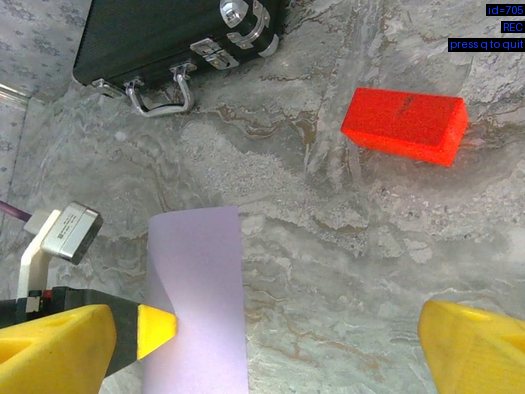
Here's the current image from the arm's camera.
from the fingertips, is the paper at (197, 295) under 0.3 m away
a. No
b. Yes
b
